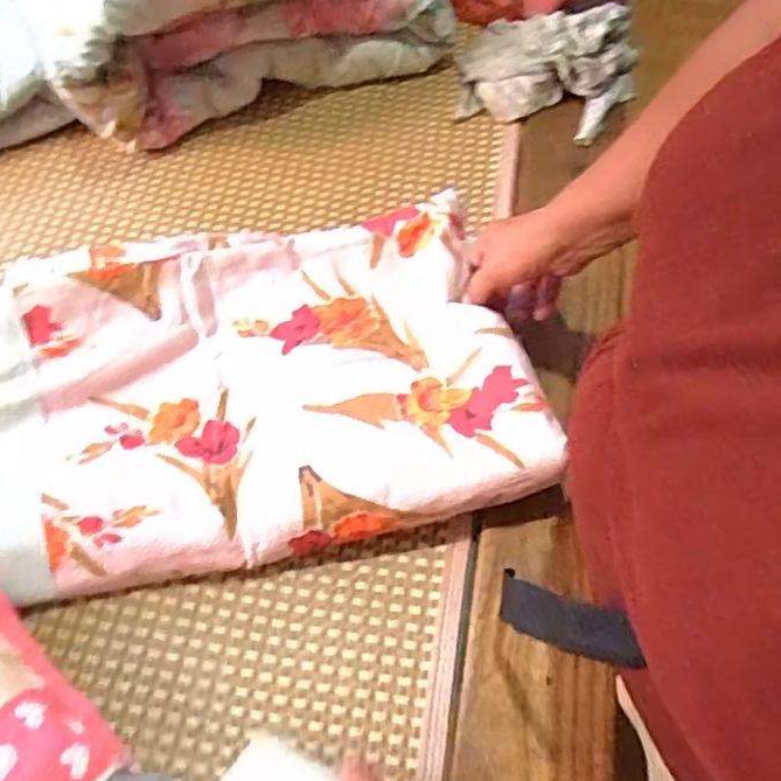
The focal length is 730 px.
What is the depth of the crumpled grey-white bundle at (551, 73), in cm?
82.9
